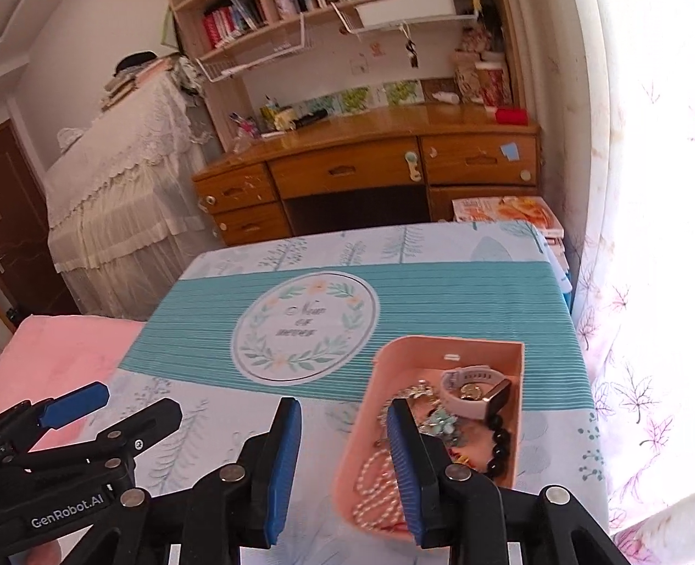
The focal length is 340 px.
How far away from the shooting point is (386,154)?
0.911m

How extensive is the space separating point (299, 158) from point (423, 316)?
78.8cm

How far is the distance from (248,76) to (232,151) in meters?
0.437

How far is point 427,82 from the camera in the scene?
3.842 ft

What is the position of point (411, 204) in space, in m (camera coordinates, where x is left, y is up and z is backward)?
(-0.194, 0.241, -0.995)

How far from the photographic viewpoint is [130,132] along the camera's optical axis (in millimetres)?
1152

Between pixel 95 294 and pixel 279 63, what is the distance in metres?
1.681

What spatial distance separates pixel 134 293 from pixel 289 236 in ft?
3.148

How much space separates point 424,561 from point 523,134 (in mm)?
924

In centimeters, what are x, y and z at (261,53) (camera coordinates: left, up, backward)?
(37.1, 104.2, -121.7)

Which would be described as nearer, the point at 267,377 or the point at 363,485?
the point at 363,485

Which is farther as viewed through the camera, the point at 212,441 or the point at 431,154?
the point at 431,154

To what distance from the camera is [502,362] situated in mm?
274

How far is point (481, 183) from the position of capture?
87.4 cm

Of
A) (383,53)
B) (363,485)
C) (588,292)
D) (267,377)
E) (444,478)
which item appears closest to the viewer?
(444,478)

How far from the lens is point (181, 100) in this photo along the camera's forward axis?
1093 millimetres

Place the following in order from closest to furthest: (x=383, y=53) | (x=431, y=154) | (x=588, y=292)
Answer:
(x=588, y=292) < (x=431, y=154) < (x=383, y=53)

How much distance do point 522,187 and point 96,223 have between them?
70.11 inches

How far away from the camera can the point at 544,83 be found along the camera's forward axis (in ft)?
2.208

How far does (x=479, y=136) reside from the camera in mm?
794

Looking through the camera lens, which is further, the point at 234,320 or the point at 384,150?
the point at 384,150

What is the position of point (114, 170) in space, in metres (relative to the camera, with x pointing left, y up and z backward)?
(1.056, 0.559, -1.221)

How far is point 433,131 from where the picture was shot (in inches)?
32.62
